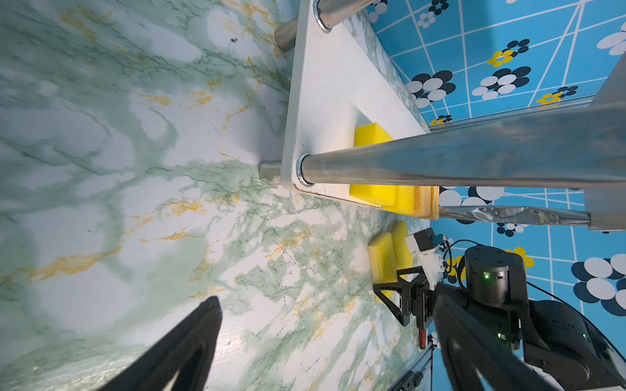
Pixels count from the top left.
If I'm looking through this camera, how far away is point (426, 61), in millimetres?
603 millimetres.
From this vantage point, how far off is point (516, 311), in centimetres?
29.8 centimetres.
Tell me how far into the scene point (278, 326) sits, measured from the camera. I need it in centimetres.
25.6 centimetres.
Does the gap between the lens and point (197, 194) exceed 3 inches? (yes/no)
Yes.
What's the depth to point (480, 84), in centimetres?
65.8 centimetres.
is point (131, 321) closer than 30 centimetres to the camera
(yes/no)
Yes.
